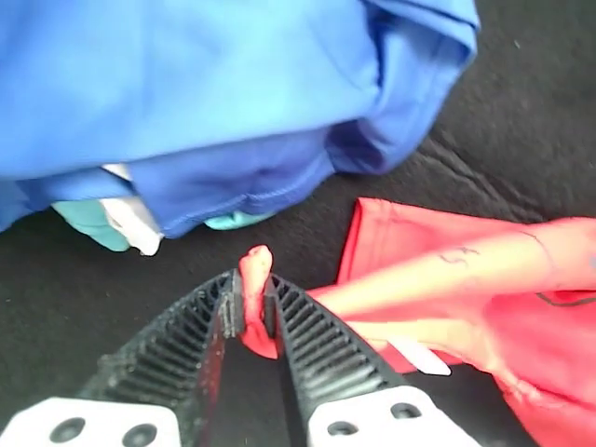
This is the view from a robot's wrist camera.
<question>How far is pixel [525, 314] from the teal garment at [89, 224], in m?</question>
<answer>Around 0.226 m, point to point.</answer>
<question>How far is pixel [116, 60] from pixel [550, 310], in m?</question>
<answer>Around 0.232 m, point to point.</answer>
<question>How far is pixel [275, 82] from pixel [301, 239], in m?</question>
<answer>Around 0.106 m, point to point.</answer>
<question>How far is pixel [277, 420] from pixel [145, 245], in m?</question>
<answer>Around 0.145 m, point to point.</answer>
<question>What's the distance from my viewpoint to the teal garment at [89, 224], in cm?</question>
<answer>I'd say 20.9 cm.</answer>
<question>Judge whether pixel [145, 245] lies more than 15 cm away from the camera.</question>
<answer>yes</answer>
